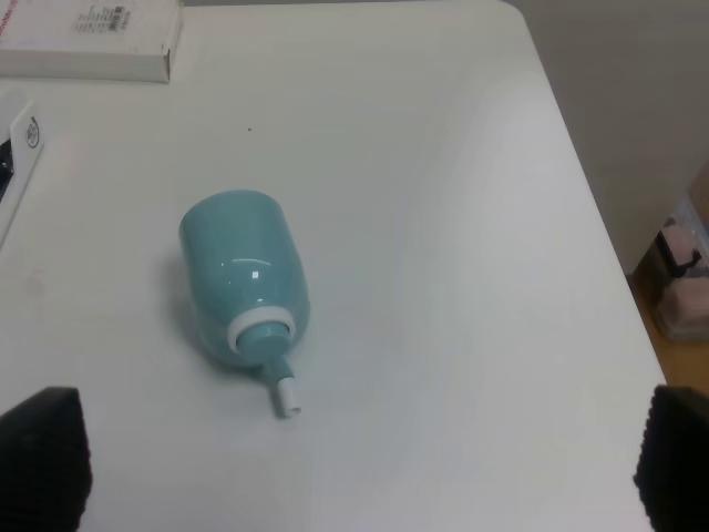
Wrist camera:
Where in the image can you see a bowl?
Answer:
I don't see a bowl.
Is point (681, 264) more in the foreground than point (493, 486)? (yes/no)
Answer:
no
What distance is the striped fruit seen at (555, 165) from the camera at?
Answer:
I don't see the striped fruit anywhere in the frame.
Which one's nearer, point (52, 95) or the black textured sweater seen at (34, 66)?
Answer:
I don't see a black textured sweater.
